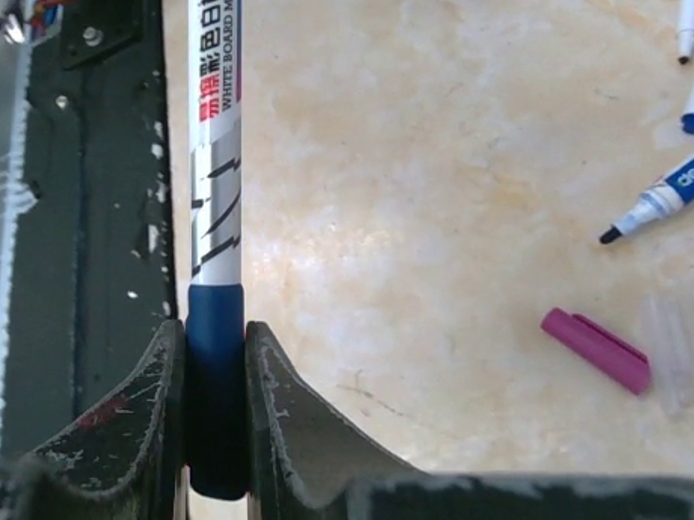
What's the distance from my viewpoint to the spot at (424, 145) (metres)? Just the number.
0.334
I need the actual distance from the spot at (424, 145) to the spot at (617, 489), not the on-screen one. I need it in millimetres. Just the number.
306
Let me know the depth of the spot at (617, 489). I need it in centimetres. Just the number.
3.7
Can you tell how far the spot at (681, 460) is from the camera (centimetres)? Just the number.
25.2
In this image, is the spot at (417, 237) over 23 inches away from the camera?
no
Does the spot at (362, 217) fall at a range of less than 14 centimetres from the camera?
no
